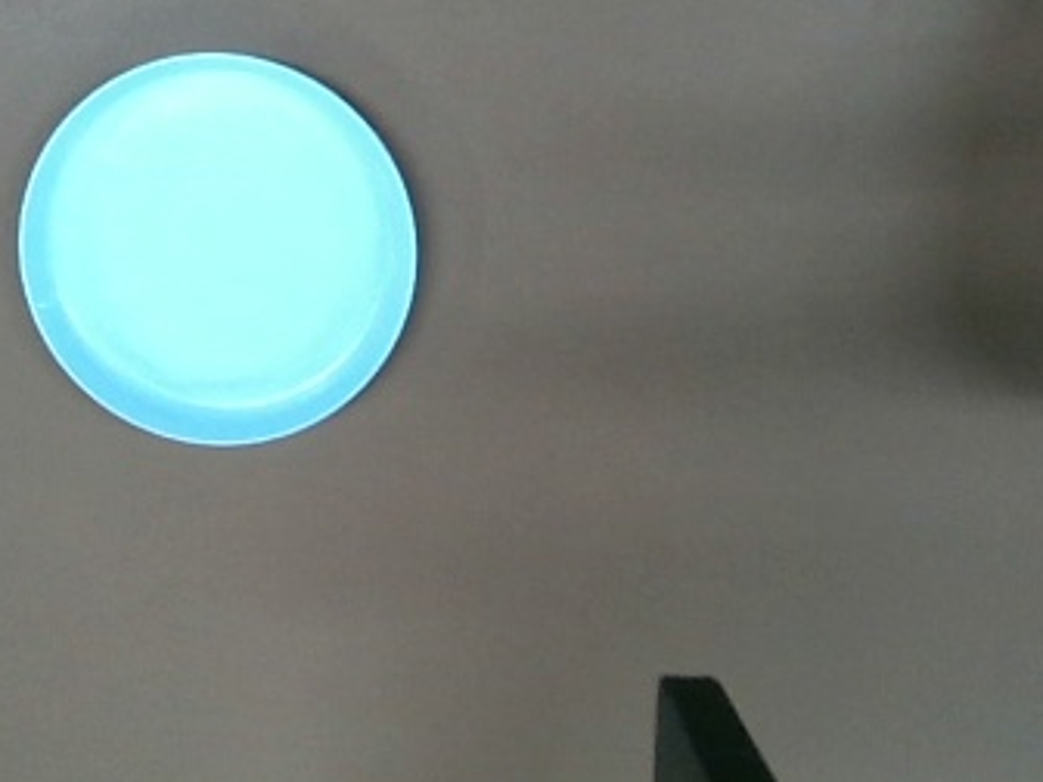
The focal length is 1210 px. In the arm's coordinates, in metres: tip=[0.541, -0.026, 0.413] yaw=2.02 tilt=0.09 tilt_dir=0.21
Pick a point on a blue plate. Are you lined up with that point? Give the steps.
Blue plate: at (218, 215)
Spot straight below the gripper: (373, 268)
Error right in the image ≈ -0.073 m
Error up in the image ≈ 0.025 m
Image right, in the arm's axes = (cos(yaw), sin(yaw)) = (cos(2.02), sin(2.02)) = (-0.434, 0.901)
Image up, in the arm's axes = (-sin(yaw), cos(yaw)) = (-0.901, -0.434)
Move = error right × image right + error up × image up = -0.073 × (-0.434, 0.901) + 0.025 × (-0.901, -0.434) = (0.009, -0.077) m
Goal = tip + move = (0.541, -0.026) + (0.009, -0.077) = (0.550, -0.103) m
Distance to move = √(0.009² + (-0.077)²) = 0.078 m
Lined up (within 0.02 m)? 0.078 ≥ 0.02, so no
